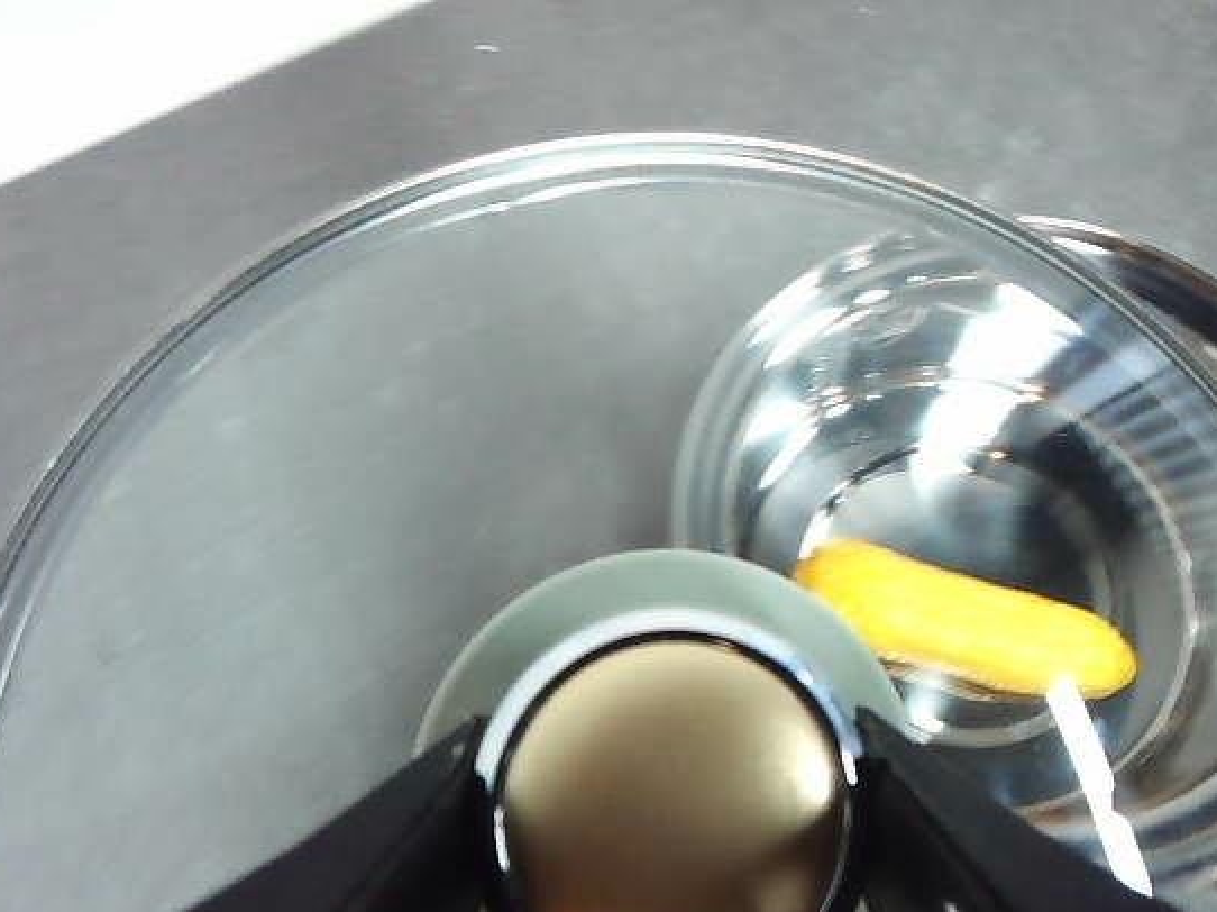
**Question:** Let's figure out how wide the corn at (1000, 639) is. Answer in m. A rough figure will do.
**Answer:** 0.04 m

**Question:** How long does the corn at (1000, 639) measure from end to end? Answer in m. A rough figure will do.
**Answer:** 0.13 m

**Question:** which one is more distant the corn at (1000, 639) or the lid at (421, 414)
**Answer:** The lid

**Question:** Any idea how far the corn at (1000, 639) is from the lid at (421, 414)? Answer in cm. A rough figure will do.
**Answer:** 30 cm

